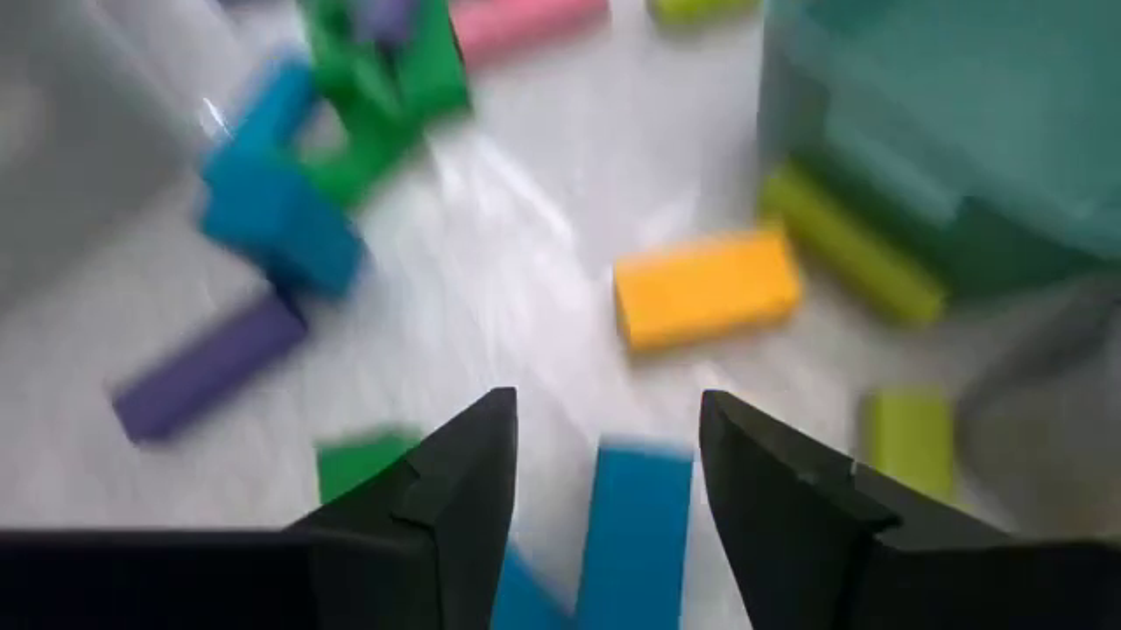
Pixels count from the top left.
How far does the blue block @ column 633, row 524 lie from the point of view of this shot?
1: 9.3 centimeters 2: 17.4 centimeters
2
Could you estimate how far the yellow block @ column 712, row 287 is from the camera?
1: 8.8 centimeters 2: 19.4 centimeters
2
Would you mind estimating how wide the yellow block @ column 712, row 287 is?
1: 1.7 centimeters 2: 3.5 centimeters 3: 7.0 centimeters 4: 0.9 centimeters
2
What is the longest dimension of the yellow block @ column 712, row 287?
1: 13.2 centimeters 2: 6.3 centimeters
2
